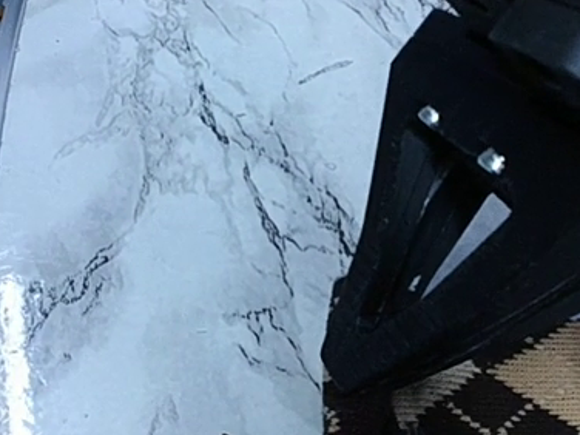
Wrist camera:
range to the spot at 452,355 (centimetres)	11.0
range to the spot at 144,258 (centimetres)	14.6
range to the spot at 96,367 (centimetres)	12.6
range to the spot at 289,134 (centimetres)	18.2
